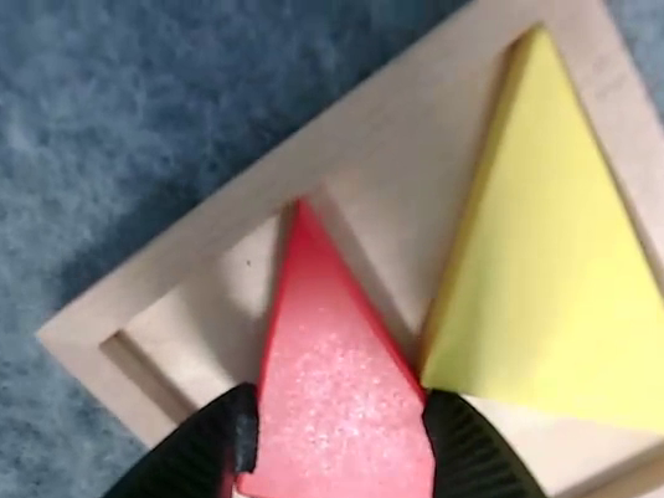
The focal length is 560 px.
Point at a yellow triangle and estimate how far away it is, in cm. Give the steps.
Location: (555, 286)
Edges: (427, 318), (634, 232)
Span in the image = sqrt((634 - 427)**2 + (318 - 232)**2) = 224 px
Real span ~ 4.3 cm
Distance = focal length * real span / span in the image = 560 * 4.3 / 224 = 10.8 cm
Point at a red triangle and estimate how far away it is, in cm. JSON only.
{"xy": [332, 374], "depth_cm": 11.5}
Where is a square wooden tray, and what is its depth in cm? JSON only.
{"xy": [97, 333], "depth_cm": 11.6}
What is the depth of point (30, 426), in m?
0.14
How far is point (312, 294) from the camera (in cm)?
11.1
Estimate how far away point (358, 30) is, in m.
0.10
